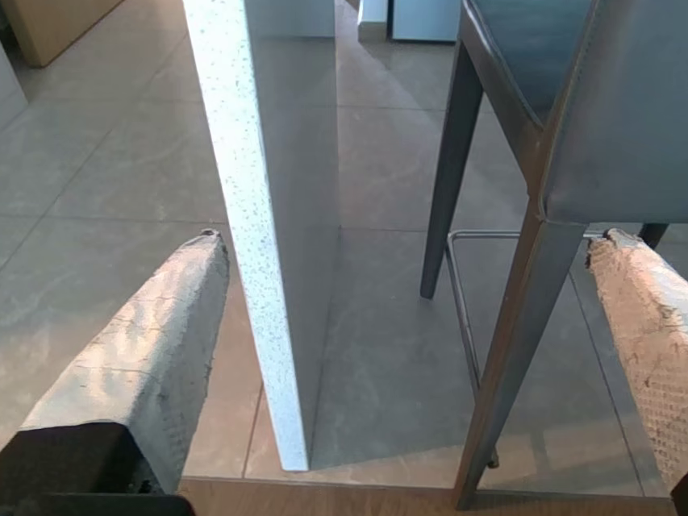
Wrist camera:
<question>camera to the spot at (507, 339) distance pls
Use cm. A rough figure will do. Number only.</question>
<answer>50</answer>
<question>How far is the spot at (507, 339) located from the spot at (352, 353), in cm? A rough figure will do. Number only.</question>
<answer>47</answer>
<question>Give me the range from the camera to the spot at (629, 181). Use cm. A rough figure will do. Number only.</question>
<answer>37</answer>
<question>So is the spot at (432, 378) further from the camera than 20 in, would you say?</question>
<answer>Yes.</answer>
